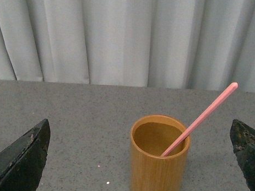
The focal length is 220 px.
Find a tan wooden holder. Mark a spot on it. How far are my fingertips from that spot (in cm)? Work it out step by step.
Where the fingertips would meet: at (135, 125), depth ≈ 10.0 cm
Tan wooden holder: at (159, 159), depth ≈ 27.8 cm
Forward = object depth - fingertip depth = 27.8 - 10.0 = 17.8 cm
Right of the fingertips ≈ 4.5 cm
Down from the fingertips ≈ 8.5 cm
Straight-line distance = sqrt(forward^2 + right^2 + down^2) = sqrt(17.8^2 + 4.5^2 + 8.5^2) = 20.2 cm
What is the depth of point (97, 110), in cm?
54.9
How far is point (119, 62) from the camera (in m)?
0.611
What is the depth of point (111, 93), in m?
0.612
